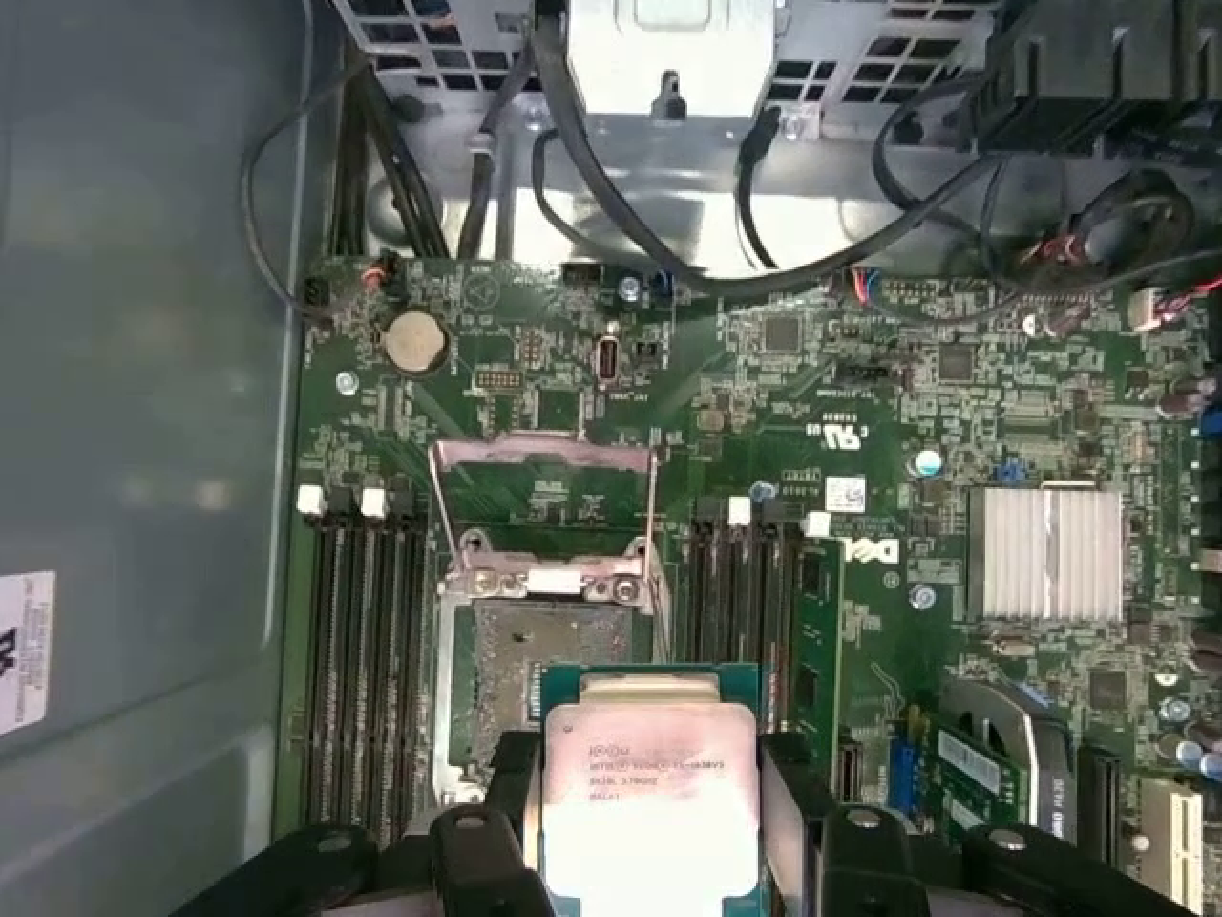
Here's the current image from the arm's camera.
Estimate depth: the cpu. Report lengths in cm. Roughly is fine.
I'd say 15 cm.
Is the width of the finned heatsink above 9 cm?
No
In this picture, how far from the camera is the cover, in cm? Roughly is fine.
That's 25 cm.
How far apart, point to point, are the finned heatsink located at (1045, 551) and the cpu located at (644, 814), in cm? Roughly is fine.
Roughly 16 cm in a straight line.
